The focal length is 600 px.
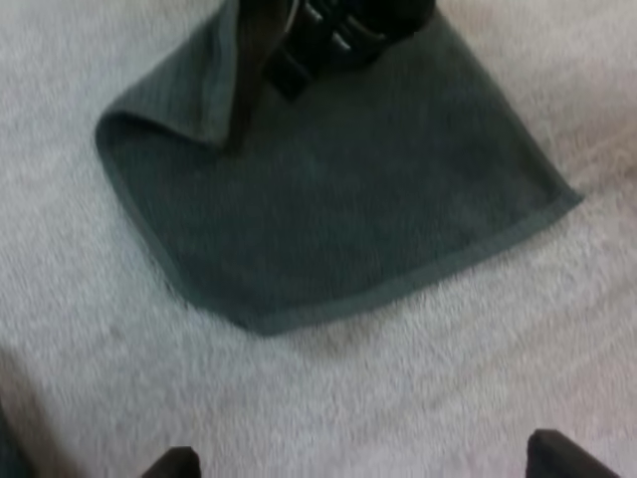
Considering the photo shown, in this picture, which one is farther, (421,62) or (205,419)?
(421,62)

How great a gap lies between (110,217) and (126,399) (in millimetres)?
110

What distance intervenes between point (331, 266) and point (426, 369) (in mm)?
91

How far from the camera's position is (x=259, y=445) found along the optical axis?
0.354m

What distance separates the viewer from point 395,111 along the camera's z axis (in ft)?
1.452

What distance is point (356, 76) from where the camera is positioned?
0.444 m

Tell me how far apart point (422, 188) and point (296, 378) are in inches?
6.40

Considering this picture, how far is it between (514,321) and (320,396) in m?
0.137

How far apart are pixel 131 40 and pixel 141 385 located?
0.749 feet

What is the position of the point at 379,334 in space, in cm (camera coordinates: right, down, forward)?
(3.2, 5.3, 38.3)

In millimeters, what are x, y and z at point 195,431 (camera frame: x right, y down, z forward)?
(-77, 104, 350)

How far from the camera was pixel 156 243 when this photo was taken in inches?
15.41

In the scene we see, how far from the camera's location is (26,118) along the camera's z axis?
383 millimetres

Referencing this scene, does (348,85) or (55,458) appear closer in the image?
(55,458)

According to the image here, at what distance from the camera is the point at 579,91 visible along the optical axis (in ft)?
1.504

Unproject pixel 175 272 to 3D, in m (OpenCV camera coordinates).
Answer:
(-0.098, 0.014, 0.388)

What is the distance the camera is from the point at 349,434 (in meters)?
0.364

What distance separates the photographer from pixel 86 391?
0.347 m

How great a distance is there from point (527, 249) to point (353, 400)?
158mm

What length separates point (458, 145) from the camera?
1.456 ft
